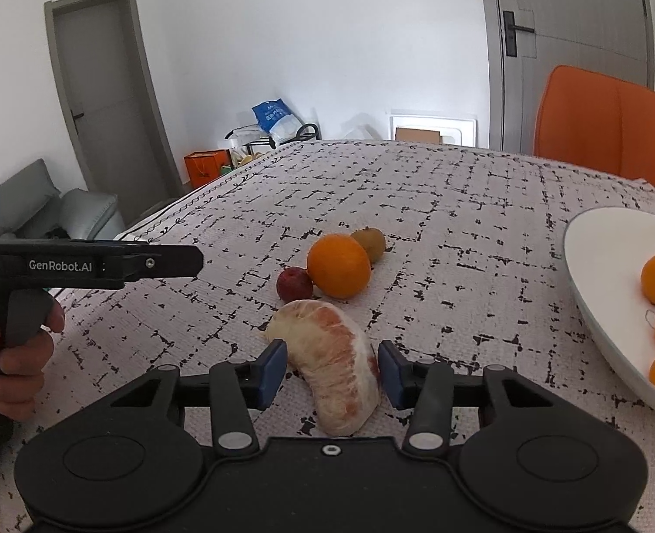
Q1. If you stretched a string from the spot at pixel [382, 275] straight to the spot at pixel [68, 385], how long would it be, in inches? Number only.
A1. 9.7

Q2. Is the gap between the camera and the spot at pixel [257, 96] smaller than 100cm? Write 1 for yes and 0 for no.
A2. 0

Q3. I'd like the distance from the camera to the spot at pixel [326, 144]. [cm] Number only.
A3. 52.3

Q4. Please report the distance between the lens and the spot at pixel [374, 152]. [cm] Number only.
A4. 44.8

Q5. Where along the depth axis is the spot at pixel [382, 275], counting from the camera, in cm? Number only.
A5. 22.2

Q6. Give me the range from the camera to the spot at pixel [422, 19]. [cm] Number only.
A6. 120.0

